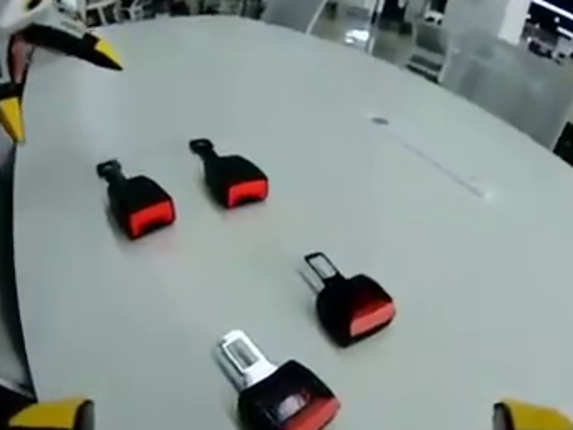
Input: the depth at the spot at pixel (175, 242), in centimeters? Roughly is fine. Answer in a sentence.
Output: Measured from the camera, the spot at pixel (175, 242) is 31 cm away.
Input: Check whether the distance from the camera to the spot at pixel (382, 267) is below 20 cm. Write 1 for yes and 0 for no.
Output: 0
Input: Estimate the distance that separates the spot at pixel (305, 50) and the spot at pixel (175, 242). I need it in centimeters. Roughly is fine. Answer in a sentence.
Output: The real-world distance between the spot at pixel (305, 50) and the spot at pixel (175, 242) is approximately 101 cm.
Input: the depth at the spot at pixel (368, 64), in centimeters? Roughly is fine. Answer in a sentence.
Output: Relative to the camera, the spot at pixel (368, 64) sits at a depth of 111 cm.
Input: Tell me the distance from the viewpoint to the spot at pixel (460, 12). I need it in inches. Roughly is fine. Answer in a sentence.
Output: In camera coordinates, the spot at pixel (460, 12) has a depth of 138 in.
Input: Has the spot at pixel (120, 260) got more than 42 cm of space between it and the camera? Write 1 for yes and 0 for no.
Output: 0
